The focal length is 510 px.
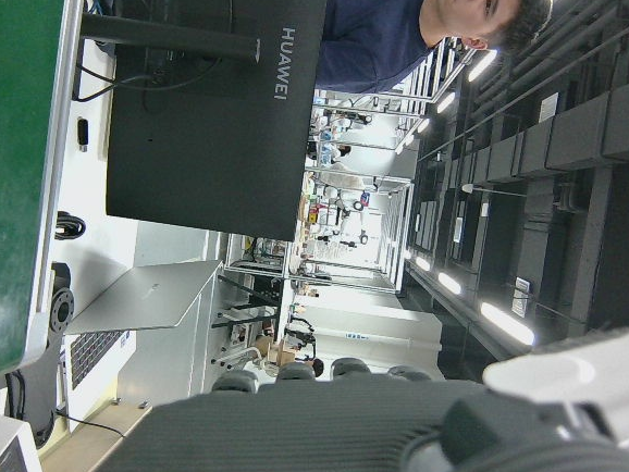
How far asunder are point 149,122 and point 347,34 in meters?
0.502

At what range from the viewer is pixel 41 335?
364 millimetres

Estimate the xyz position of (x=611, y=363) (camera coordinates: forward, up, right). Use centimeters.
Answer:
(9.4, -2.4, 5.5)

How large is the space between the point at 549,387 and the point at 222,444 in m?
0.061

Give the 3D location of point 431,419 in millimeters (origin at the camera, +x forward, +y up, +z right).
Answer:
(100, -37, 23)

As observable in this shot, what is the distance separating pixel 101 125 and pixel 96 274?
0.266 metres

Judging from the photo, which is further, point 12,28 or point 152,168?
point 152,168

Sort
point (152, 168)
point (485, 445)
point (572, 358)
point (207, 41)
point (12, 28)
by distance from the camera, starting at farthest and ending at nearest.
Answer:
point (152, 168) → point (207, 41) → point (12, 28) → point (572, 358) → point (485, 445)

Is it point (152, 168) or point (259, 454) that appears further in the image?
point (152, 168)

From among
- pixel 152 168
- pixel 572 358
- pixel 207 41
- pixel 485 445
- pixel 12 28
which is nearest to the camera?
pixel 485 445

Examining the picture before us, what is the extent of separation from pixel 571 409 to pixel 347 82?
3.504 feet

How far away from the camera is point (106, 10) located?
78.4 centimetres

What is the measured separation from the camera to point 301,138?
2.501 feet

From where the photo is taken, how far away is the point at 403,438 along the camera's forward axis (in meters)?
0.092

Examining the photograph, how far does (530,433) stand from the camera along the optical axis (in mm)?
78

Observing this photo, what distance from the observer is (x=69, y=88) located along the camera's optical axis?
0.347 metres

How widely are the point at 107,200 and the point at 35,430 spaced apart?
38.1 cm

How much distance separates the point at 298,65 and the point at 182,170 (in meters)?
0.239

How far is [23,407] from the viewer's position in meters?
0.742

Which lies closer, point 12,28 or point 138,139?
point 12,28

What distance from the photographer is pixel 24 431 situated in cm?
45.2

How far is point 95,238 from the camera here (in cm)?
88.1

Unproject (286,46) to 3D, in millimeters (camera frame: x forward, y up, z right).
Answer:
(744, 278, -41)
